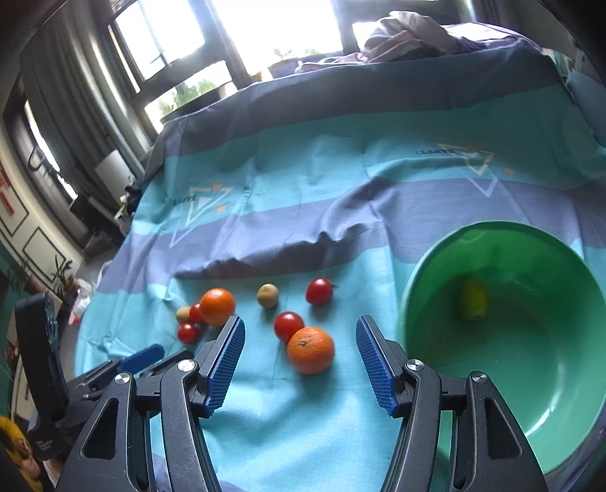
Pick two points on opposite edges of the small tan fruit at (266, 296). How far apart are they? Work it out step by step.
Real span ≈ 2.8 cm
Opposite edges: (265, 307), (269, 283)
Span in the image = sqrt((269 - 265)^2 + (307 - 283)^2) = 24 px
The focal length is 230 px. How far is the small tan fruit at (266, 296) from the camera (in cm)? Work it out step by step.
Distance = focal length * real span / span in the image = 230 * 2.8 / 24 = 26.8 cm
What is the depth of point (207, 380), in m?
0.070
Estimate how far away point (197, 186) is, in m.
0.539
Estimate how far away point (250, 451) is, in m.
0.157
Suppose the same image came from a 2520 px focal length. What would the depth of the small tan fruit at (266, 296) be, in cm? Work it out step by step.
Distance = focal length * real span / span in the image = 2520 * 2.8 / 24 = 294.0 cm
